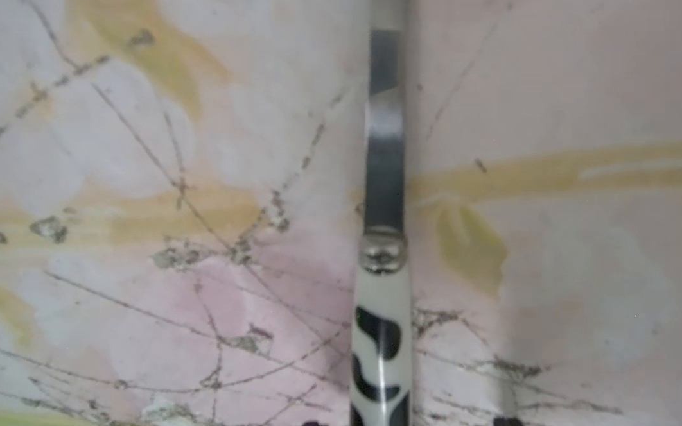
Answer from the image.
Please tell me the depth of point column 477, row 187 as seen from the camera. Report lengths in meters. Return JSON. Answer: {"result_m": 0.074}
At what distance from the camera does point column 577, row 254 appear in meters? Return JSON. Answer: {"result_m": 0.074}
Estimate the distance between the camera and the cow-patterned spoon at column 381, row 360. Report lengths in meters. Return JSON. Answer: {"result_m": 0.081}
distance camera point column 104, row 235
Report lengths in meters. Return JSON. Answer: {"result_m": 0.101}
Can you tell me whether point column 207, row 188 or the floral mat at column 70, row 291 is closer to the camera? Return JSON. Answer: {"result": "point column 207, row 188"}
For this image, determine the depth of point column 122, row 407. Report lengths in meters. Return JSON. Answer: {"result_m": 0.131}
